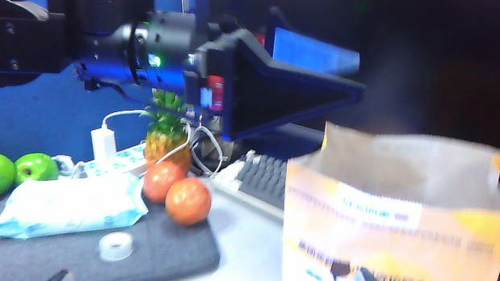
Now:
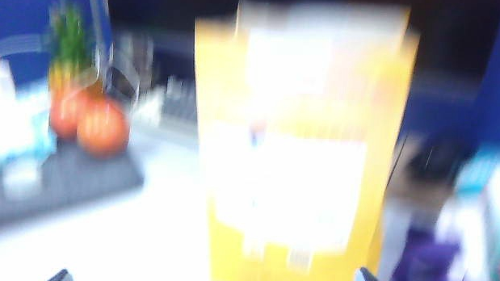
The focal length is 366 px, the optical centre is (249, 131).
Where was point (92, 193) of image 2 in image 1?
[174, 267]
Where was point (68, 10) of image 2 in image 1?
hidden
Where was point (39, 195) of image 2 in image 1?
[129, 263]
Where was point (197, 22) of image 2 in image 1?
hidden
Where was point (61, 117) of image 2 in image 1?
[153, 185]
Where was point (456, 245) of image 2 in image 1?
out of view
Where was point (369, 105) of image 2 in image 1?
[458, 270]
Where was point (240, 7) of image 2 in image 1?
hidden
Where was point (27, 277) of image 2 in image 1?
out of view
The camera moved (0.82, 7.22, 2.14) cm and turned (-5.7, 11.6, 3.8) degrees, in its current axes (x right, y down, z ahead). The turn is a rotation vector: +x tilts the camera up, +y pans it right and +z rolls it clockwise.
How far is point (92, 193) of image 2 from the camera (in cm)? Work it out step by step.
In image 1: (174, 267)
Lens distortion: small
Corrected for the turn = (174, 267) rotated by (5.7, -11.6, -3.8) degrees = (105, 241)
Shift in y = 241 - 193 = 48 px
Pixels from centre = 241 - 131 = 110 px
Depth = (focal length * move down - pixels from centre * move ahead) / shift = (366 * 7.22 - 110 * 2.14) / 48 = (2642.52 - 235.4) / 48 = 2407.12 / 48 = 50.1 cm
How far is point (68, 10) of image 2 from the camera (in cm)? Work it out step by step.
In image 1: hidden, so can't triangulate
Depth ~ 68.1 cm
